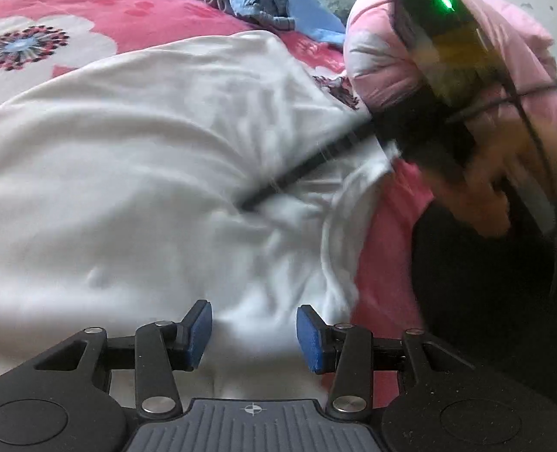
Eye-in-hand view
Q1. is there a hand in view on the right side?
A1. Yes, there is one.

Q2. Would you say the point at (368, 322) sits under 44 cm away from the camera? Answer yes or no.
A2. yes

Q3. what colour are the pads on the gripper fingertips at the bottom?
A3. The fingertip pads are blue.

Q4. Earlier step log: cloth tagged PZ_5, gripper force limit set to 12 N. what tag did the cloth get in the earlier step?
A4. The cloth was tagged PZ_5.

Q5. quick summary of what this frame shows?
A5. A black gripper with two fingers is over a rumpled white cloth on a pink and red patterned surface, with a blurry hand and a dark device at the right.

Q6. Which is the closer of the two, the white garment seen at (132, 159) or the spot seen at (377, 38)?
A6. the white garment

